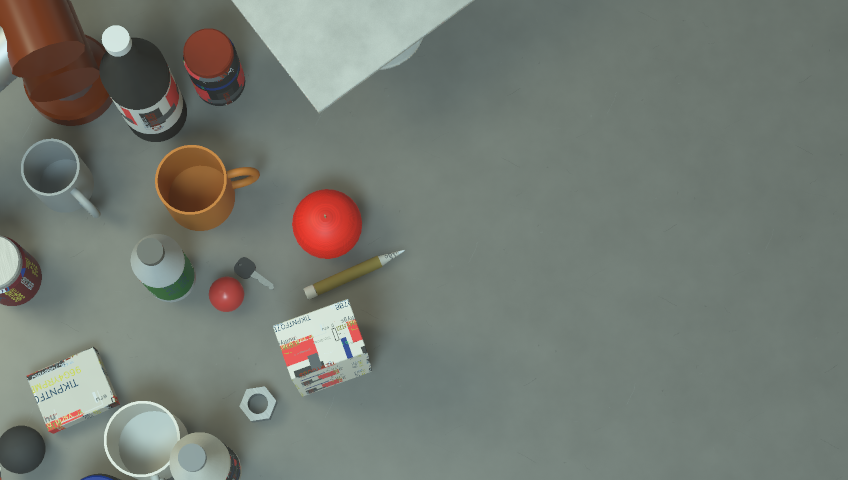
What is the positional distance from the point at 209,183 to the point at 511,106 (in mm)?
385

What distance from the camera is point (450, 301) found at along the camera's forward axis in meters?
2.22

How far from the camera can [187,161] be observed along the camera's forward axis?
7.279ft

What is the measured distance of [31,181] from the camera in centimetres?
219.7

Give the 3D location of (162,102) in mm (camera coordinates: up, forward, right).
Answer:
(160, 2127, -305)

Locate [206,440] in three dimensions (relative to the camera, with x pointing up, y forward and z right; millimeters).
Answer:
(-222, 2024, -241)

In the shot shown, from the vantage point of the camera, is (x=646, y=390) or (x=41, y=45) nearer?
(x=41, y=45)

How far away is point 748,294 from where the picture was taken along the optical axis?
7.281ft

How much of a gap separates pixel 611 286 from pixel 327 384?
365 mm

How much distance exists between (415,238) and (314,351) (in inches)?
10.35

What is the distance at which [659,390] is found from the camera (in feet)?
7.21

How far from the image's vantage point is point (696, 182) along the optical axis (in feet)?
7.37

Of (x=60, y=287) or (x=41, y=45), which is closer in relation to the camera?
(x=41, y=45)

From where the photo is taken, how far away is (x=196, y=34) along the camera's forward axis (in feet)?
7.05

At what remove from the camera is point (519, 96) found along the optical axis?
2.27 m

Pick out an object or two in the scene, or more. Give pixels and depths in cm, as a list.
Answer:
- key (250, 271): 222.3 cm
- jar (214, 67): 214.2 cm

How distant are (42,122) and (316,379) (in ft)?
1.62
